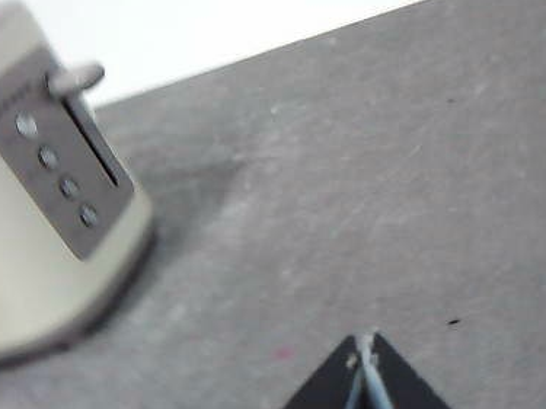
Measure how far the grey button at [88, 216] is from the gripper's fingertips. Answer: The gap is 0.327 m.
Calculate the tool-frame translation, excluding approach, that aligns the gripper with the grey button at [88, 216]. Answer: The gripper should go 0.168 m left and 0.068 m down.
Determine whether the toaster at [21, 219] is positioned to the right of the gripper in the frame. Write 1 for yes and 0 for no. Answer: 0
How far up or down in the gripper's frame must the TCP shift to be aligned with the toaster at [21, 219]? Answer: The TCP, moving up or down in the end effector's frame to center on the toaster at [21, 219], needs to go 0.055 m down.
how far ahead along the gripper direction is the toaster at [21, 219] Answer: 0.233 m along the approach axis.
